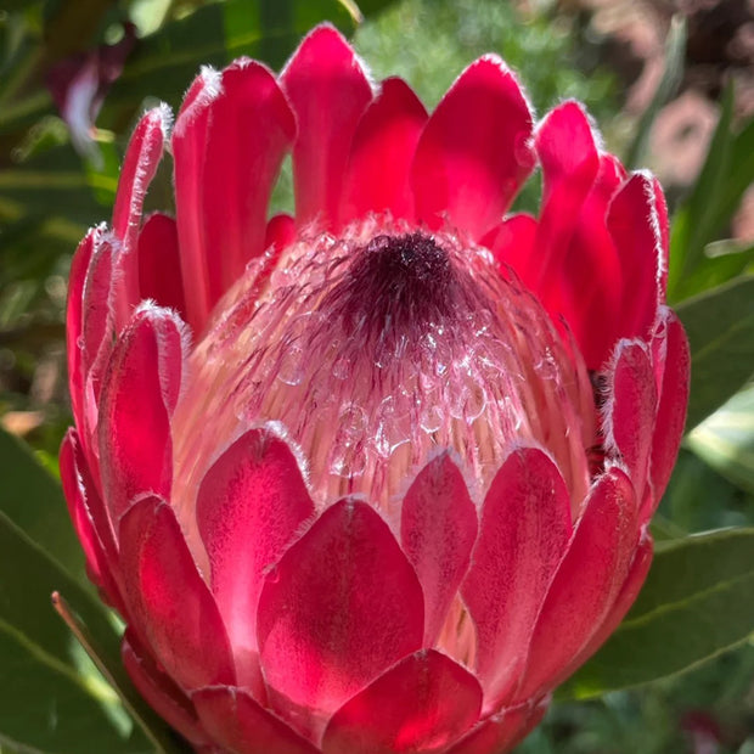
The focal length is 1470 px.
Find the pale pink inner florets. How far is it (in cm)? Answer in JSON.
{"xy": [382, 367], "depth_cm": 17.9}
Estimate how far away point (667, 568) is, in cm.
19.6
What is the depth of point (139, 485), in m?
0.160
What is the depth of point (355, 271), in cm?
18.3
